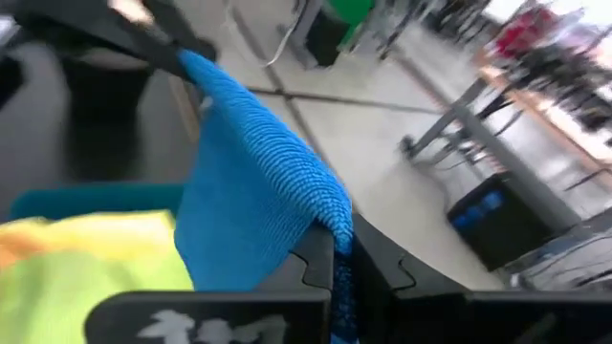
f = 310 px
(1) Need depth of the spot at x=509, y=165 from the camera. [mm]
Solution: 2105
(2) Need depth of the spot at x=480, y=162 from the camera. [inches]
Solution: 96.0
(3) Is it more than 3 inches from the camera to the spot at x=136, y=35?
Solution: yes
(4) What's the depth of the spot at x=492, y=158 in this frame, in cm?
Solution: 218.0
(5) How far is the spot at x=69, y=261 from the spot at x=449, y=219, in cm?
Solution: 241.0
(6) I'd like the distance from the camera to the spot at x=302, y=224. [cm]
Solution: 10.1
